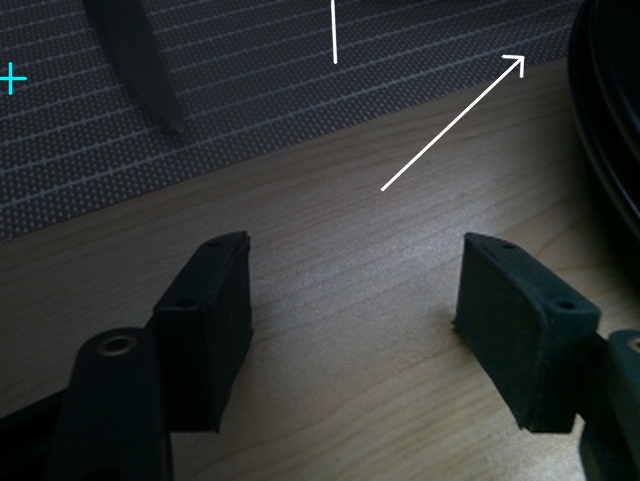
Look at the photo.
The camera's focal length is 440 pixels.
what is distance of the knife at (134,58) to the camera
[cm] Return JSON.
{"answer_cm": 14.9}

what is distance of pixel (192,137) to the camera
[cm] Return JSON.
{"answer_cm": 13.8}

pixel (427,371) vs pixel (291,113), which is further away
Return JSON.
{"answer": "pixel (291,113)"}

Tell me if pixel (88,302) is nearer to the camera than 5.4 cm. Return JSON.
{"answer": false}

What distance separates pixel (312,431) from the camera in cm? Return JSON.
{"answer_cm": 9.5}

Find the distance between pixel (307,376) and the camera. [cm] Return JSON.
{"answer_cm": 10.1}

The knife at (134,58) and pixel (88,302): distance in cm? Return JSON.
{"answer_cm": 8.7}

